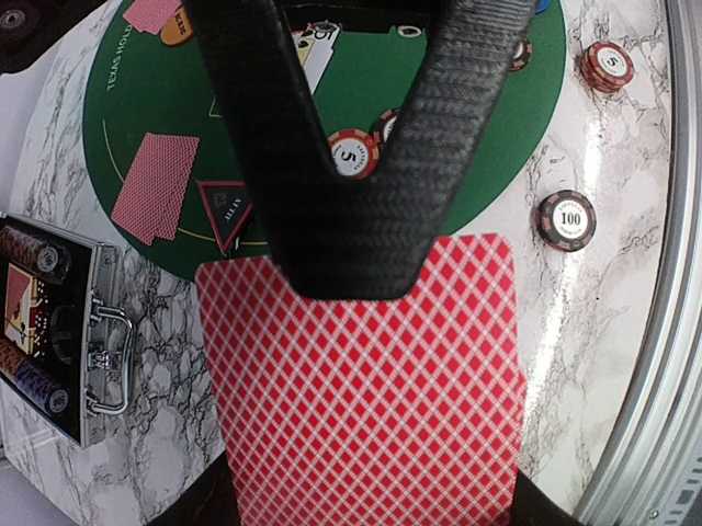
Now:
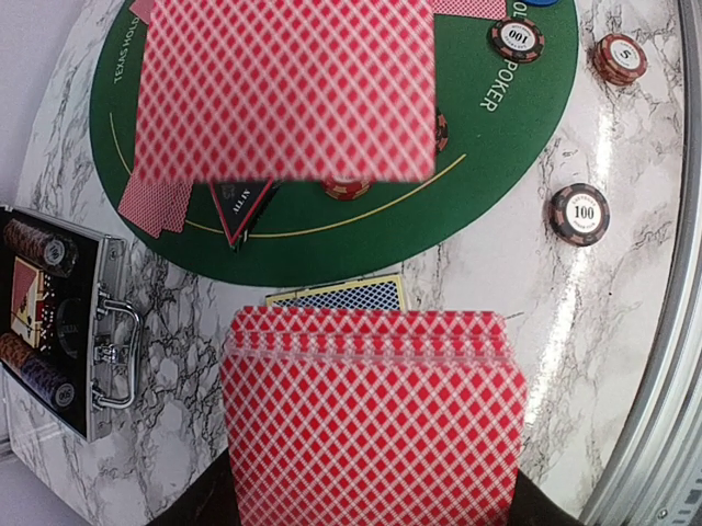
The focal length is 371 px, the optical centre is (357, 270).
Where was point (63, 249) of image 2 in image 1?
[56, 256]
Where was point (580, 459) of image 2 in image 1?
[570, 462]
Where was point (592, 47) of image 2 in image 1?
[580, 55]
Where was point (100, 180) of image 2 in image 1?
[93, 187]
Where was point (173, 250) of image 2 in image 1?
[166, 257]
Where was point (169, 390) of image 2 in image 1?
[162, 396]
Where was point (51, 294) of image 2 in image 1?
[44, 300]
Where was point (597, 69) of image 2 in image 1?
[584, 77]
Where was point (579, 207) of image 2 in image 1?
[566, 214]
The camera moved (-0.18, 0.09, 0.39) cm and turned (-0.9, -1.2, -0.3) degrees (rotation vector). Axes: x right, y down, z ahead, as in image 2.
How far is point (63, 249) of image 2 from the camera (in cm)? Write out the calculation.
Match in image 1: (56, 256)
Lens distortion: too large to triangulate
Depth by eye ≈ 29.6 cm
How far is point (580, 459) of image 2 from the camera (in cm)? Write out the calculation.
Match in image 1: (570, 462)
Lens distortion: too large to triangulate
Depth by eye ≈ 21.6 cm
